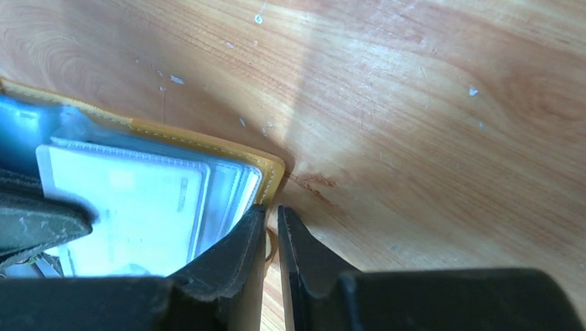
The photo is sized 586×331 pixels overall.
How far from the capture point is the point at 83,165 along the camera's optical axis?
12.1 cm

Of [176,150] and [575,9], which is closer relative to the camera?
[575,9]

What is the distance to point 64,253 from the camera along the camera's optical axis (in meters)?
0.150

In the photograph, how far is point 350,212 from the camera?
0.131 m

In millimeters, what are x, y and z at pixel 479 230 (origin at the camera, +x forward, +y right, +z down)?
(107, 54, 19)

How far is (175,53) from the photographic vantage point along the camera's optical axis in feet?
0.483

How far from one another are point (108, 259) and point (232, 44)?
0.349 feet

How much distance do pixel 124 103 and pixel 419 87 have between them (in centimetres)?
15.0

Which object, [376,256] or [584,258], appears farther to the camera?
[376,256]

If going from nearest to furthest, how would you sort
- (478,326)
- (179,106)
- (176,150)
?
(478,326) < (176,150) < (179,106)

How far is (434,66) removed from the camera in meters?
0.095

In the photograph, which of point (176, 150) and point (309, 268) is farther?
point (176, 150)

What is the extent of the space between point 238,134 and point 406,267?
8.1 centimetres

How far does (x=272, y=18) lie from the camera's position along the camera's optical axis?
4.54 inches

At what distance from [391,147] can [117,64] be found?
0.457ft

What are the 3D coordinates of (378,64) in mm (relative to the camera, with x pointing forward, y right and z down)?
(103, 24, -29)

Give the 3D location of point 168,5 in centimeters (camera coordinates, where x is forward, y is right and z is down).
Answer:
(13.8, -4.9, -6.3)

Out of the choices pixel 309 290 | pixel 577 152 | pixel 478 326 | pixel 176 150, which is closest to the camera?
pixel 478 326

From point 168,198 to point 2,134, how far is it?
59 mm

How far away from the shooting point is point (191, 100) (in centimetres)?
15.4

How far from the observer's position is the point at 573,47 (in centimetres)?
7.8

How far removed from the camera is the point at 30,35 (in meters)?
0.213

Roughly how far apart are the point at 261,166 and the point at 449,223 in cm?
6.7
